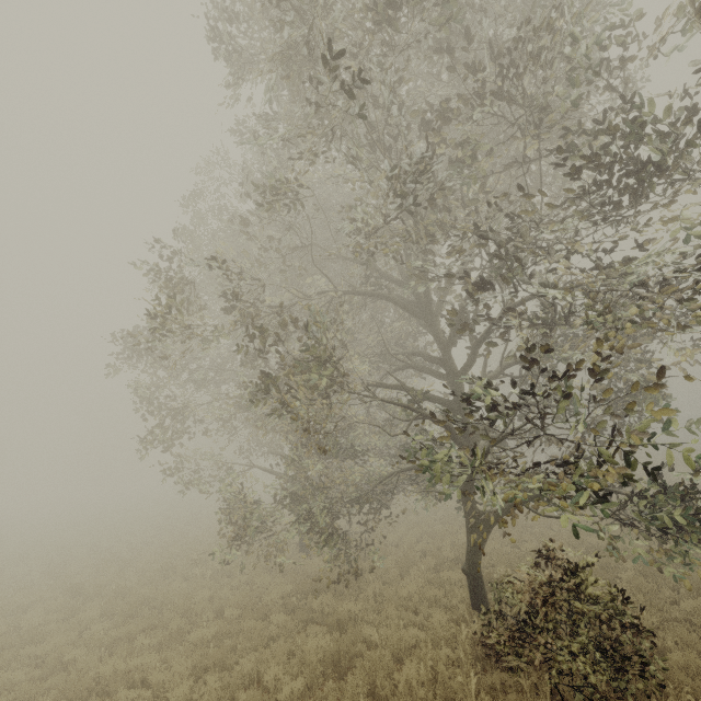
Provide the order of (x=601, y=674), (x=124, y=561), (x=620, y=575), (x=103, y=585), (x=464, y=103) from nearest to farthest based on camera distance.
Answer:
(x=601, y=674) → (x=464, y=103) → (x=620, y=575) → (x=103, y=585) → (x=124, y=561)

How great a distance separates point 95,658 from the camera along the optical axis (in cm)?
865

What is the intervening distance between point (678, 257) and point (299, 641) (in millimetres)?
10219

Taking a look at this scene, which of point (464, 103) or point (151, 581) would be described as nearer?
point (464, 103)

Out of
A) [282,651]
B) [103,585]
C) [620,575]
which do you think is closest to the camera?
[282,651]

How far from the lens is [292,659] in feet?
25.3

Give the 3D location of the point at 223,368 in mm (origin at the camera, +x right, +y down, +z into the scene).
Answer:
(-5527, 790, 15312)

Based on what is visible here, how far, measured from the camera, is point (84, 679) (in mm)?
7508

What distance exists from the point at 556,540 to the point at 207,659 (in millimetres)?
12218

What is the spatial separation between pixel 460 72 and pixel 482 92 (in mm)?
3276

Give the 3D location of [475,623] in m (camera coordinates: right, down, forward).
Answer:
(2.77, 6.03, 7.73)

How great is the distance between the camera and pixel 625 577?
9070 millimetres

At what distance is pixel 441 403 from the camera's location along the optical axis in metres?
9.44

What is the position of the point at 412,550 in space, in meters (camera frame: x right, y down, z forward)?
(2.49, 8.03, 14.08)

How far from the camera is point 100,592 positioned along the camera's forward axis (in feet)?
42.6

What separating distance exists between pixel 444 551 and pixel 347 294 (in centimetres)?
1038

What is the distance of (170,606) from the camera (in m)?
11.1

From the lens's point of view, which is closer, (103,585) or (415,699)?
(415,699)

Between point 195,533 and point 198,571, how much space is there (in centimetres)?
986

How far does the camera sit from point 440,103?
6191 millimetres

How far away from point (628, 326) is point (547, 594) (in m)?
4.20

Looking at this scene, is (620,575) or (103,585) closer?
(620,575)

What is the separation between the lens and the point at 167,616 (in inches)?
399
